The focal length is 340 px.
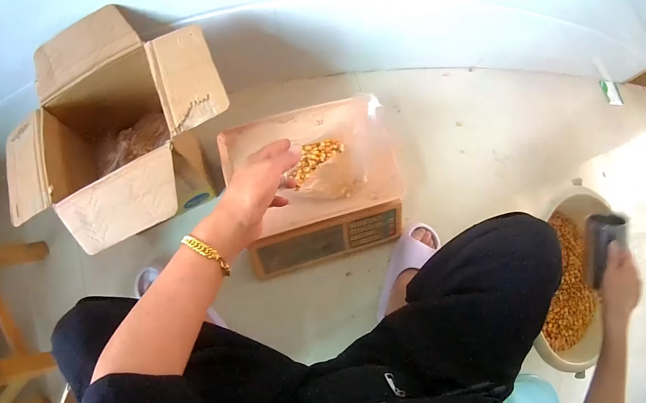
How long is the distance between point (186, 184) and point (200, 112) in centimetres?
18.8

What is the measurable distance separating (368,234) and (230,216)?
452mm

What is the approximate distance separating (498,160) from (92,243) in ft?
3.067

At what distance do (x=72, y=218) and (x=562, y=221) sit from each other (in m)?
0.900

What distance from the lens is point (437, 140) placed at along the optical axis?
82.7 centimetres

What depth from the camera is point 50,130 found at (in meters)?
0.446

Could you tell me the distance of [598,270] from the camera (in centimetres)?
39.4

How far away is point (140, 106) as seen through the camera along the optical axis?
1.720 ft

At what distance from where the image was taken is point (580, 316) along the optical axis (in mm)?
532

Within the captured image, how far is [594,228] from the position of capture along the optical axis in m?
0.405

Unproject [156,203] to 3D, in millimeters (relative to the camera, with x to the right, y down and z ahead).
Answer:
(-228, -2, 424)

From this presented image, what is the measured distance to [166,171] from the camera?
0.421 meters

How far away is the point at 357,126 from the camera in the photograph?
65.7 cm

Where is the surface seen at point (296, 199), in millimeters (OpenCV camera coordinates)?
(-51, -4, 636)

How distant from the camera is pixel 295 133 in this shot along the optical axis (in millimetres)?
658

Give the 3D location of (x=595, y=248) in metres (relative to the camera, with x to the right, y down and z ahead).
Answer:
(0.429, 0.062, 0.400)

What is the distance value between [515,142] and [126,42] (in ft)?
3.173

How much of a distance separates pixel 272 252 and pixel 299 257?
56 millimetres
